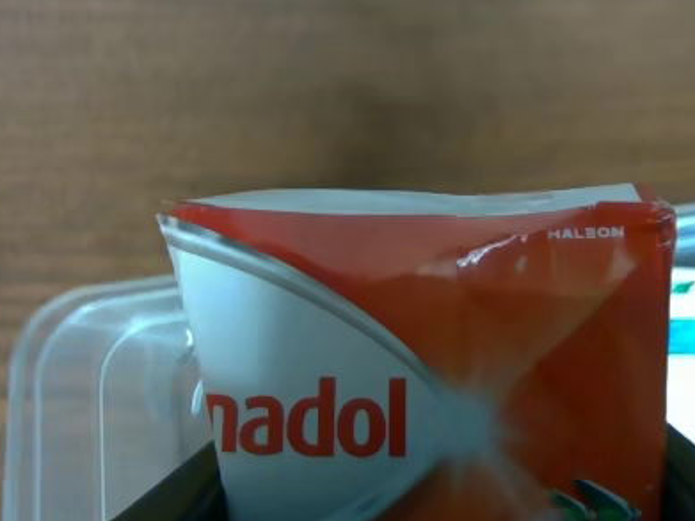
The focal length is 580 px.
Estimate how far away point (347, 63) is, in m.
0.289
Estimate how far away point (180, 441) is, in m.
0.238
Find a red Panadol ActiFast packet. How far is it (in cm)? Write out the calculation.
Pixel: (431, 329)
Edge pixels: (201, 368), (665, 368)
Apparent span = 665 − 201 = 464 px
True span ≈ 5.3 cm
Distance from the camera = focal length × true span ÷ apparent span = 580 × 5.3 ÷ 464 = 6.6 cm
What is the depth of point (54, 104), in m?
0.265
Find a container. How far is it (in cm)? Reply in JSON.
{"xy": [105, 416], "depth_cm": 23.6}
